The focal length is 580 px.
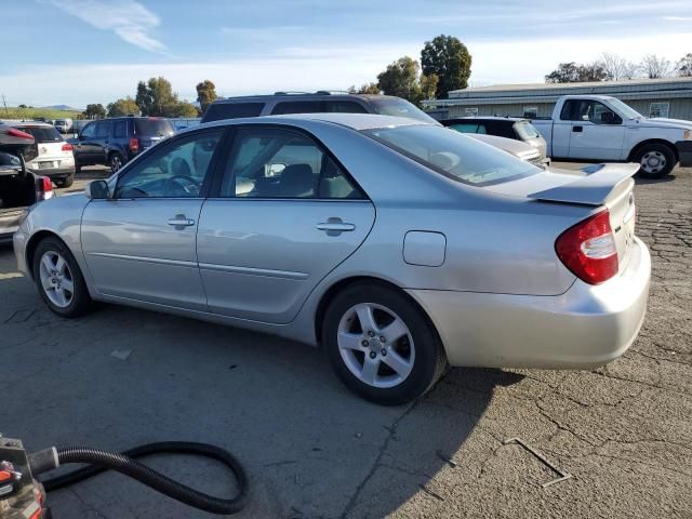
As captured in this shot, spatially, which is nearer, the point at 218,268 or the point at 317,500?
the point at 317,500

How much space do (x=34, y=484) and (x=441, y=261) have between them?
1934 millimetres

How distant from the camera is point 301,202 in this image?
3400 millimetres

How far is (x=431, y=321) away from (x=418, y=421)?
0.56 meters

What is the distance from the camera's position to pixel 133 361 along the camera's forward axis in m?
3.97

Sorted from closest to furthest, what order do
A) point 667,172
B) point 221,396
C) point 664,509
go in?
point 664,509, point 221,396, point 667,172

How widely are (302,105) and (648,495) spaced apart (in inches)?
295

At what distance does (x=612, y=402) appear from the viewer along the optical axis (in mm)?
3238

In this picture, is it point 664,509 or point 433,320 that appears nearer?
point 664,509

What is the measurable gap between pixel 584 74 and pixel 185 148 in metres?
68.6

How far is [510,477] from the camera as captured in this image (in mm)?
2639

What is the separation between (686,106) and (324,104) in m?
25.5

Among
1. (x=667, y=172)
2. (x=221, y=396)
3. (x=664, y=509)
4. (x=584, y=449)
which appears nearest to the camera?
(x=664, y=509)

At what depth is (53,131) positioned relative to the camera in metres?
14.2

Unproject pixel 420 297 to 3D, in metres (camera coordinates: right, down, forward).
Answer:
(0.38, 0.20, 2.95)

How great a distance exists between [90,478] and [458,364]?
6.16 feet

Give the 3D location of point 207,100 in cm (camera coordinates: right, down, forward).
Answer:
(-1813, -2081, 7575)

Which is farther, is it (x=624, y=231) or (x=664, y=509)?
(x=624, y=231)

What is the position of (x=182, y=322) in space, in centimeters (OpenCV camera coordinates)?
(-132, 51, 466)

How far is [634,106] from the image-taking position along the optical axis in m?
29.0

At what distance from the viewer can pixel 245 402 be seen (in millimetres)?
3383

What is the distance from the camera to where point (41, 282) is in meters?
4.89

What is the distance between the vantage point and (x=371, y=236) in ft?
10.1
